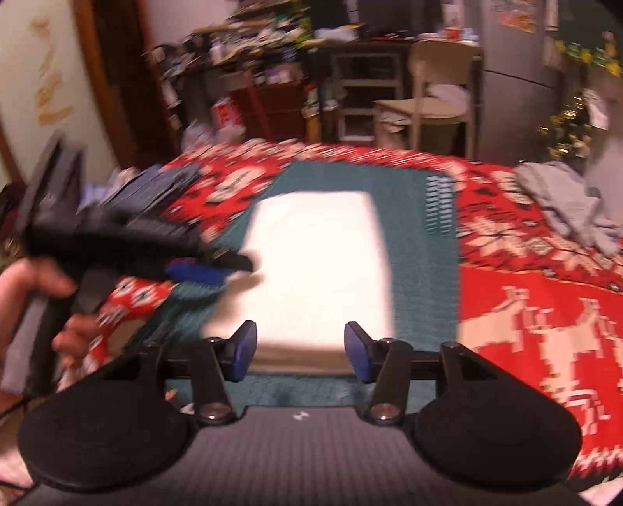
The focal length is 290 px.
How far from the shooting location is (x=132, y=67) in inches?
78.73

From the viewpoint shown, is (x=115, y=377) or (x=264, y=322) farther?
(x=264, y=322)

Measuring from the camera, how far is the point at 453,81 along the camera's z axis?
905 millimetres

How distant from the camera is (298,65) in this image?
1.624m

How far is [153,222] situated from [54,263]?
0.266 feet

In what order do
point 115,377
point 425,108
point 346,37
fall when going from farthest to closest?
point 346,37 > point 425,108 > point 115,377

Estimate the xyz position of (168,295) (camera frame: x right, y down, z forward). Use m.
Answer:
(-0.155, 0.045, 0.313)

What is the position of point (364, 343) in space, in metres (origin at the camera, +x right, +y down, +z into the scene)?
(0.023, 0.031, 0.098)

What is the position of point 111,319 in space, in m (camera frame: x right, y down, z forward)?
(-0.228, 0.077, 0.291)

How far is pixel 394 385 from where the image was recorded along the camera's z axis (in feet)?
0.217

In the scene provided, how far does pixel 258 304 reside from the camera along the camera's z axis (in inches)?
9.20

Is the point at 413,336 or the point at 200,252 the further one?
the point at 413,336

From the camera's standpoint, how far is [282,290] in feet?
0.786

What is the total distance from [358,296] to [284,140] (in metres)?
1.932

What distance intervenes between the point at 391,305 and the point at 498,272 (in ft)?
0.460

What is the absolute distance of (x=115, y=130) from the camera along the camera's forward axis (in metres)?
1.544

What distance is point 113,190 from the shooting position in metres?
1.384

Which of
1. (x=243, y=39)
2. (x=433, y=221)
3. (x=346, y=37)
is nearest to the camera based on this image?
(x=433, y=221)

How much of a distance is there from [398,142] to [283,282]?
1.758 metres

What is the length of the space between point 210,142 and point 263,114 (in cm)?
58.9

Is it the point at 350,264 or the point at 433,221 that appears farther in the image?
the point at 433,221

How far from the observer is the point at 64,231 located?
141mm

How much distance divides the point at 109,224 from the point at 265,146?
1.788 ft
